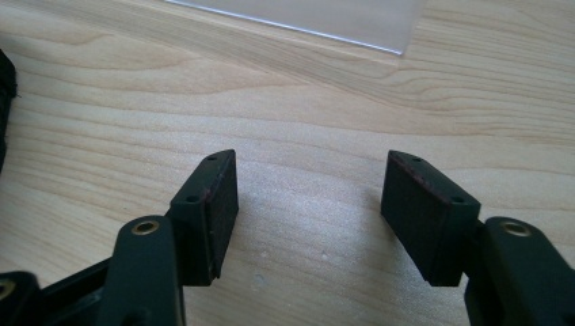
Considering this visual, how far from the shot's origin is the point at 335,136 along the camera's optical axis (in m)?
0.13

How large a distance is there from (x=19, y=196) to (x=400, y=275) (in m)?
0.15

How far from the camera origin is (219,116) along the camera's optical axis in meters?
0.13

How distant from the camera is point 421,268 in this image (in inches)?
2.99

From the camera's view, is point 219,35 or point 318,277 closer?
point 318,277

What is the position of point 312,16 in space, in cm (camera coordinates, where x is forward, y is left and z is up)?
(15.7, -1.4, 7.8)

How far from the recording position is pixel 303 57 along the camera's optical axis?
0.15m

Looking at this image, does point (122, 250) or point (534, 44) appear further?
point (534, 44)

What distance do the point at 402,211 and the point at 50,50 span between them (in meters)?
0.19

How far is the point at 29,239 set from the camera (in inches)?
4.16

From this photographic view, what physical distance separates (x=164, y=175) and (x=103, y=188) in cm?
2.4

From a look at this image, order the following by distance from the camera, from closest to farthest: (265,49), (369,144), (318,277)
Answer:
1. (318,277)
2. (369,144)
3. (265,49)

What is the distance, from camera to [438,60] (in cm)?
15.0

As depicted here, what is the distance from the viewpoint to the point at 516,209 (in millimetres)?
112

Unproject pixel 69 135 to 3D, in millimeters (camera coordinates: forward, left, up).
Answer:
(128, 95, 12)

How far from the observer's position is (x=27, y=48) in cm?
15.4

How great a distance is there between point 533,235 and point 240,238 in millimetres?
83

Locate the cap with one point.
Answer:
(4, 88)
